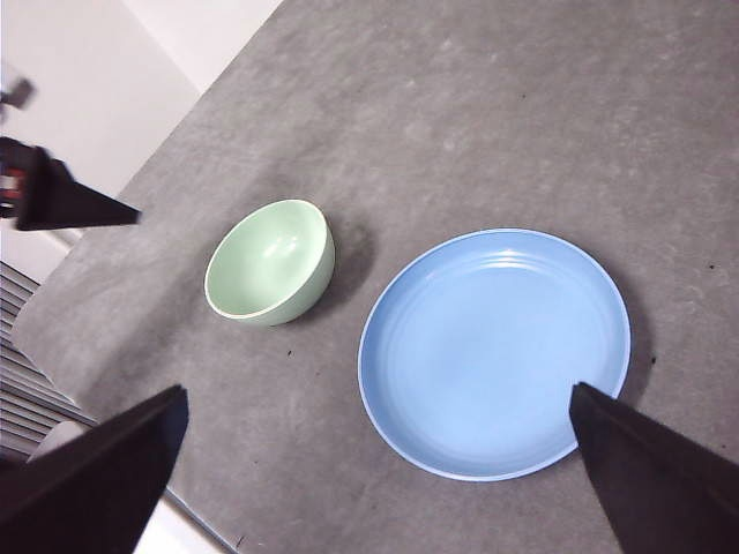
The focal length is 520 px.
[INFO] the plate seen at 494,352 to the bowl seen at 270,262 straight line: 27.7 centimetres
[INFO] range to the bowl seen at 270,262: 56.6 centimetres
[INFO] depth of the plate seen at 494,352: 39.5 centimetres
